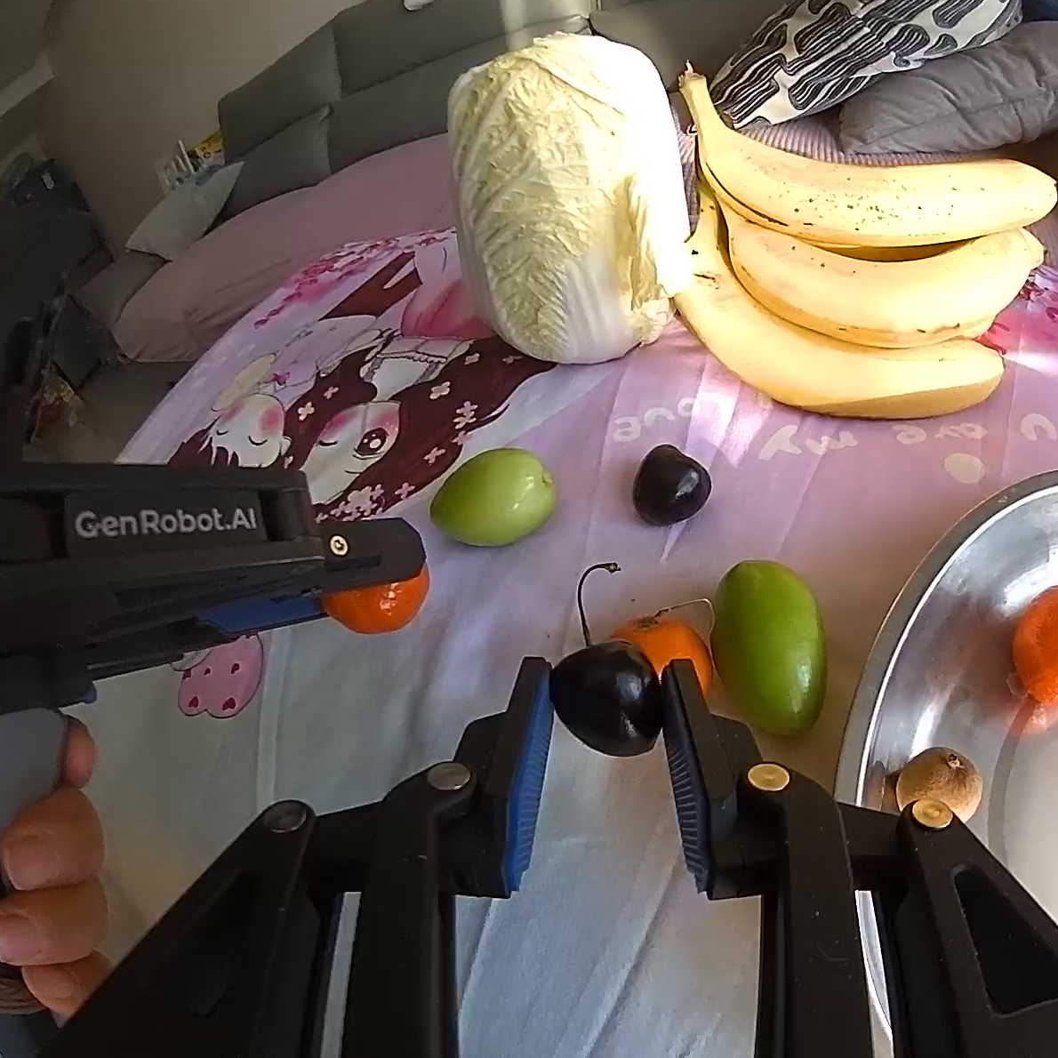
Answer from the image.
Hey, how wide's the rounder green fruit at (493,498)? 4.9 cm
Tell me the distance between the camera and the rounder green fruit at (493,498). 21.2 cm
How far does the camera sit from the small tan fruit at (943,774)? 11.9 cm
